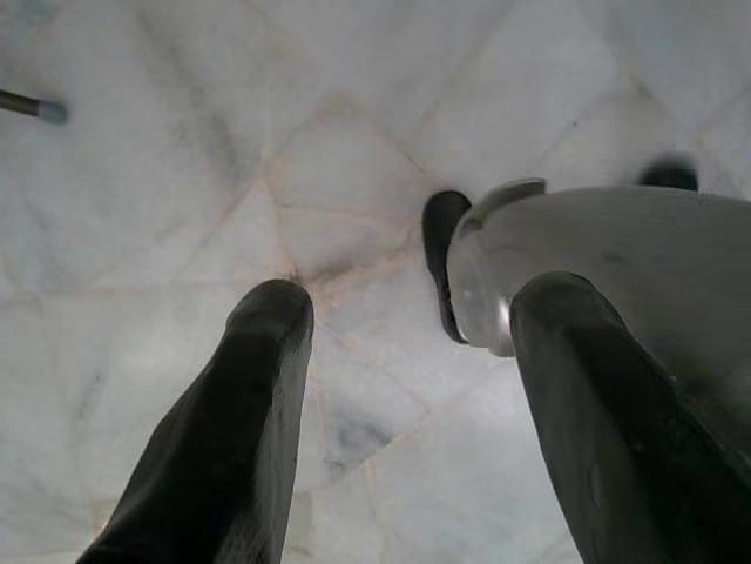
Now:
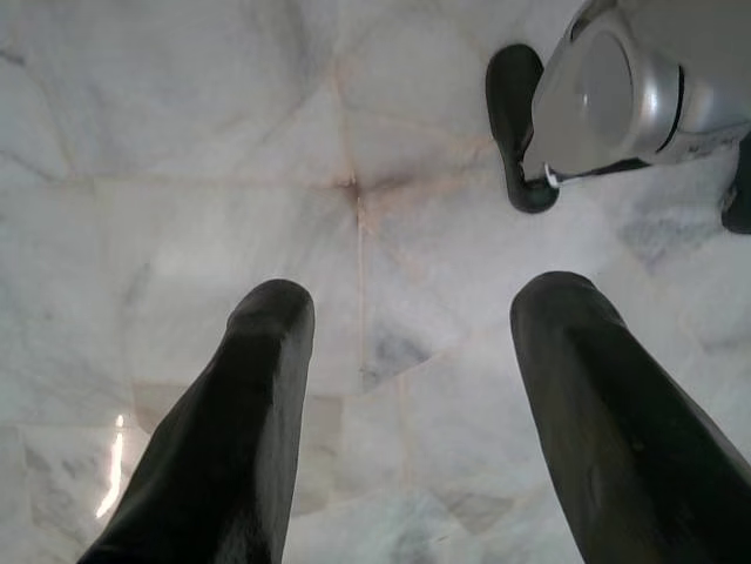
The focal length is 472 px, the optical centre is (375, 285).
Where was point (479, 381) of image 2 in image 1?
[446, 459]
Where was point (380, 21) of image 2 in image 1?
[302, 125]
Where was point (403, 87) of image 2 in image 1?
[330, 182]
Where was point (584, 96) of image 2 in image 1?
moved
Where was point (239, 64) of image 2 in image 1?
[173, 176]
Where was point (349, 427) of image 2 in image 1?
[319, 522]
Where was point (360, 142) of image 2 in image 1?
[296, 237]
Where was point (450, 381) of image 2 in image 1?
[416, 462]
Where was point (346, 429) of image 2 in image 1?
[317, 525]
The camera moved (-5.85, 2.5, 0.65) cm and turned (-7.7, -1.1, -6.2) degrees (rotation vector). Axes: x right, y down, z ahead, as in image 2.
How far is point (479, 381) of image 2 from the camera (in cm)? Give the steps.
In image 1: (446, 459)
Lens distortion: small
Without the rotation = (446, 459) rotated by (7.7, 1.1, 6.2) degrees = (437, 397)
Disparity in x = 437 - 479 = -42 px
Pixels from centre = 437 - 375 = 62 px
Depth = (focal length × move right - pixels from centre × move ahead) / disparity = (472 × (-5.85) - 62 × 0.65) / (-42) = (-2761.2 - 40.3) / (-42) = -2801.5 / (-42) = 66.7 cm
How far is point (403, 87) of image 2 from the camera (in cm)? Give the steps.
In image 1: (330, 182)
Lens distortion: small
Without the rotation = (330, 182) rotated by (7.7, 1.1, 6.2) degrees = (353, 109)
Disparity in x = 353 - 403 = -50 px
Pixels from centre = 353 - 375 = -22 px
Depth = (focal length × move right - pixels from centre × move ahead) / disparity = (472 × (-5.85) - (-22) × 0.65) / (-50) = (-2761.2 - (-14.3)) / (-50) = -2746.9 / (-50) = 54.9 cm
